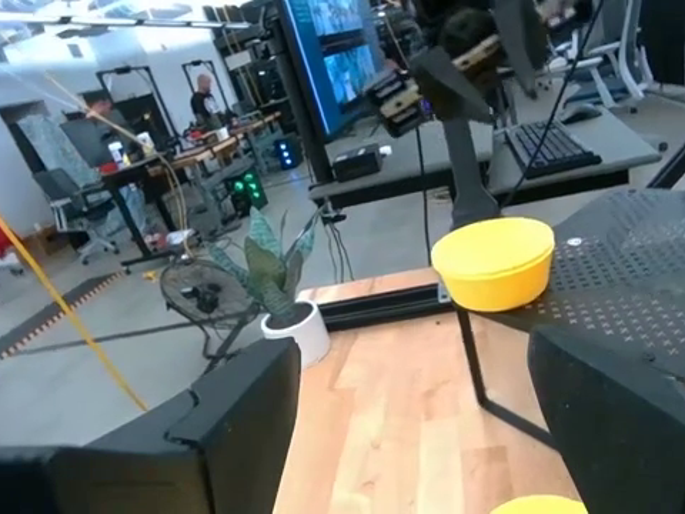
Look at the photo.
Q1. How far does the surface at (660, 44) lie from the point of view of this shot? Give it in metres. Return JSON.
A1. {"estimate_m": 3.50}

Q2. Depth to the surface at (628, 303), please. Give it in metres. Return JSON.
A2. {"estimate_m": 0.38}

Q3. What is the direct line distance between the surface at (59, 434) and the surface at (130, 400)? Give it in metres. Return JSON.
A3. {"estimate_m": 0.35}

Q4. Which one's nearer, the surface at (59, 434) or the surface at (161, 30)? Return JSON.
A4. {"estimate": "surface at (59, 434)"}

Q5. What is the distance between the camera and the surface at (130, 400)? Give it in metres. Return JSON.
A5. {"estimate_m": 2.43}

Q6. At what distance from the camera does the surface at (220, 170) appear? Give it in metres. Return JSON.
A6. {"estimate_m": 4.91}

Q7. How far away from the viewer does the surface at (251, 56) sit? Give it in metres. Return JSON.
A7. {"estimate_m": 5.33}

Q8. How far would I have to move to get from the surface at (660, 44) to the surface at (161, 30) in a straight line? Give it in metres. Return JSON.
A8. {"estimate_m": 4.81}

